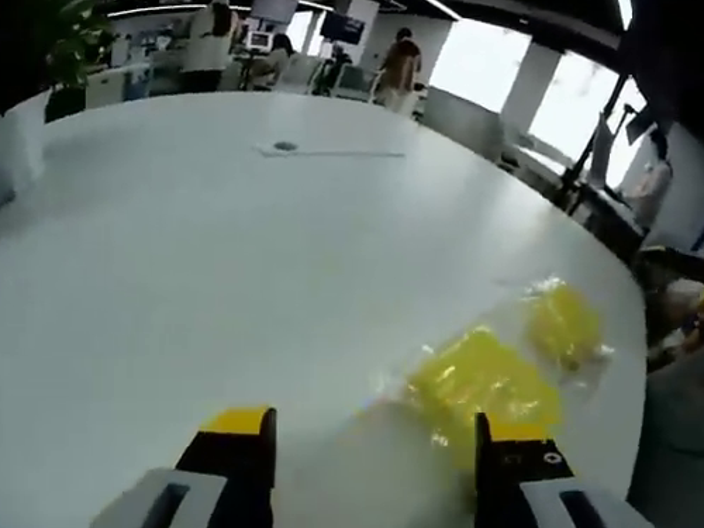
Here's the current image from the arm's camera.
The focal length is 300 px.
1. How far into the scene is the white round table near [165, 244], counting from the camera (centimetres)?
21.0cm
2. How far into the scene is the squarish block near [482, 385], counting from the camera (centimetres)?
13.5cm
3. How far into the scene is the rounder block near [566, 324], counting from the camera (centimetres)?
20.2cm
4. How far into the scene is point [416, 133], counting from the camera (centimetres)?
81.4cm
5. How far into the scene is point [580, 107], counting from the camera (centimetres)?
290.2cm
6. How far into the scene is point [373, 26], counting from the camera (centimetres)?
493.8cm
